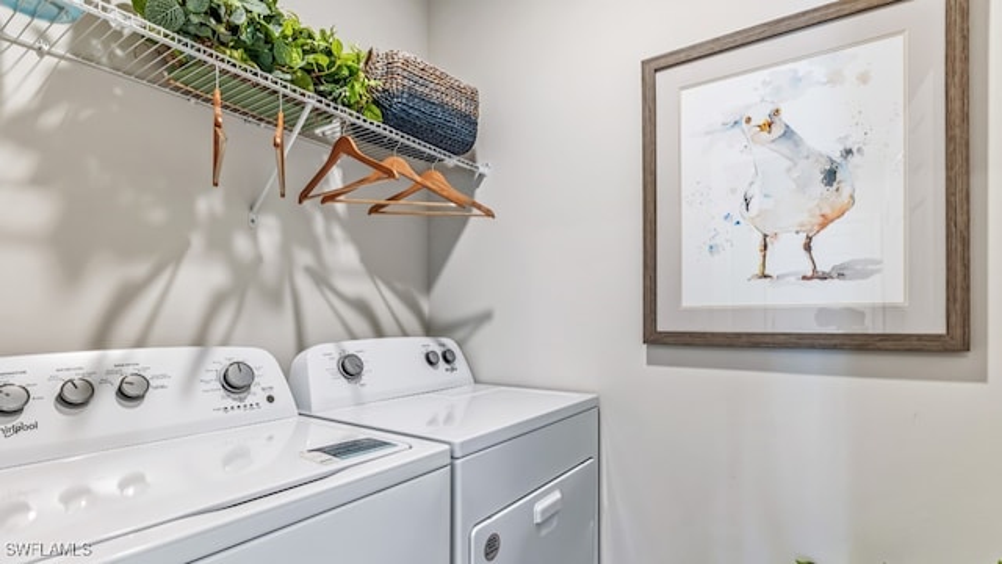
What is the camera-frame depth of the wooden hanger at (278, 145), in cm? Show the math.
Edge pixels: (279, 104), (281, 197)
True size across the line of sight ≈ 19.7 cm
Size in the image = √((281 - 279)² + (197 - 104)²) = 93 px
Focal length ≈ 500 px
Depth = focal length · true size / size in the image = 500 · 19.7 / 93 = 105.9 cm
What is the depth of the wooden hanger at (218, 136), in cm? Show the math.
Edge pixels: (218, 87), (218, 186)
True size across the line of sight ≈ 18.8 cm
Size in the image = 186 - 87 = 99 px
Depth = focal length · true size / size in the image = 500 · 18.8 / 99 = 94.9 cm
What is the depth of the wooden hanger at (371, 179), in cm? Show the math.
Edge pixels: (322, 203), (405, 160)
True size across the line of sight ≈ 23.7 cm
Size in the image = √((405 - 322)² + (203 - 160)²) = 93 px
Depth = focal length · true size / size in the image = 500 · 23.7 / 93 = 127.4 cm
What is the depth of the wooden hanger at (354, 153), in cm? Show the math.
Edge pixels: (298, 201), (394, 171)
True size across the line of sight ≈ 23.6 cm
Size in the image = √((394 - 298)² + (201 - 171)²) = 101 px
Depth = focal length · true size / size in the image = 500 · 23.6 / 101 = 116.8 cm
